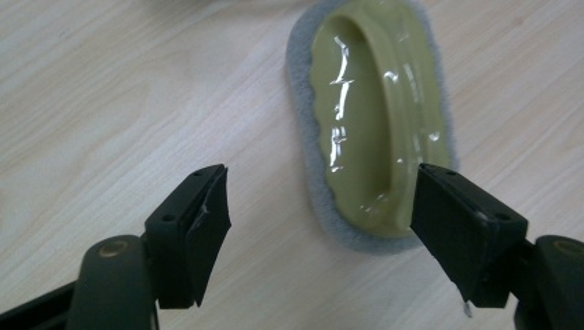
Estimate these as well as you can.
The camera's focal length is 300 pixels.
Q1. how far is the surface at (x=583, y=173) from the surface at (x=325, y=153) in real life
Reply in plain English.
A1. The distance separating the surface at (x=325, y=153) and the surface at (x=583, y=173) is roughly 6.7 inches.

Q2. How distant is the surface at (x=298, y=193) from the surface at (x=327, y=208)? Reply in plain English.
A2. The distance of the surface at (x=327, y=208) from the surface at (x=298, y=193) is about 0.9 inches.

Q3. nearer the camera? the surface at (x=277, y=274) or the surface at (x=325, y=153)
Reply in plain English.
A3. In this photo, of the surface at (x=277, y=274) and the surface at (x=325, y=153), the one closer to the camera is the surface at (x=325, y=153).

